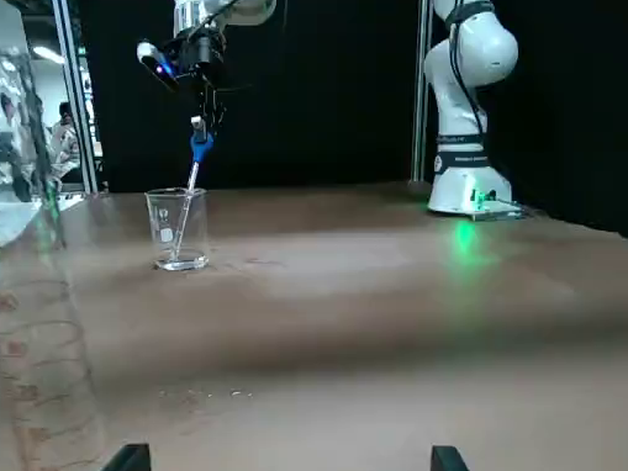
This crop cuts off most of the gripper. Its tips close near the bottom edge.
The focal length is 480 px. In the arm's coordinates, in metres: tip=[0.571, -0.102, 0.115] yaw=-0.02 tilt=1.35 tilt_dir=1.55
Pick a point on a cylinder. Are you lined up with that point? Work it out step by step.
Cylinder: pixel (17, 318)
Going straight down, the gripper lands: below the image
Offset right in the image: about -0.086 m
Offset up in the image: about 0.008 m
Image right, in the arm's axes = (cos(yaw), sin(yaw)) = (cos(-0.02), sin(-0.02)) = (1.000, -0.020)
Image up, in the arm's axes = (-sin(yaw), cos(yaw)) = (0.020, 1.000)
Move = offset right * image right + offset up * image up = -0.086 * (1.000, -0.020) + 0.008 * (0.020, 1.000) = (-0.086, 0.010) m
New position = tip + move = (0.571, -0.102) + (-0.086, 0.010) = (0.485, -0.092) m
Length of the move = sqrt((-0.086)^2 + 0.010^2) = 0.087 m
Lined up (within 0.02 m)? 0.087 >= 0.02, so no
